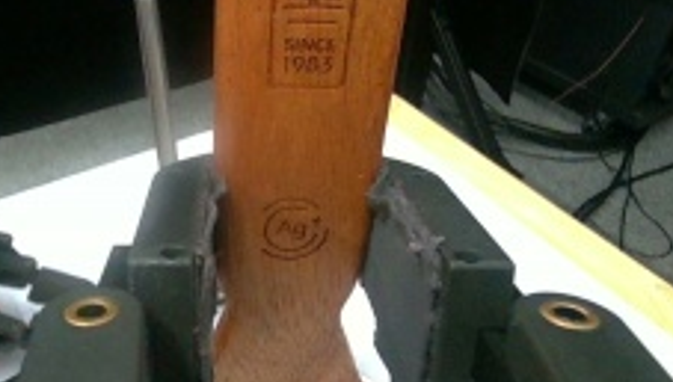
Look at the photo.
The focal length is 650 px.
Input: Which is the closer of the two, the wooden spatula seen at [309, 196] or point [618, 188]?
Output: The wooden spatula seen at [309, 196].
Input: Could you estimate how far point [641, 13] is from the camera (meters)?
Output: 1.51 m.
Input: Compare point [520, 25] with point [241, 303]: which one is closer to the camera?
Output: Point [241, 303].
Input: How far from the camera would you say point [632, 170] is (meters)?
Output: 1.68 m.
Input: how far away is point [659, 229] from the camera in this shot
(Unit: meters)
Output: 1.52 m.
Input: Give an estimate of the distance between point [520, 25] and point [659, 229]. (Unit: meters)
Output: 0.54 m.
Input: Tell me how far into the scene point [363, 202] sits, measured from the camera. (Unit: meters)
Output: 0.10 m.
